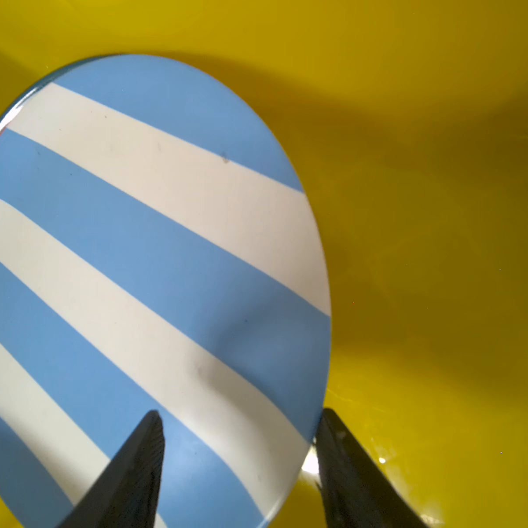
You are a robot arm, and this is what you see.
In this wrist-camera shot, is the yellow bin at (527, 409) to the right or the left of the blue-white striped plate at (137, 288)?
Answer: Right
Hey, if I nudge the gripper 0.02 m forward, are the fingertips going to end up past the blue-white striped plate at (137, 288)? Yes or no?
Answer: No
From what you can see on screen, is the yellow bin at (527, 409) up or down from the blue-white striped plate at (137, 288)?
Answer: Down
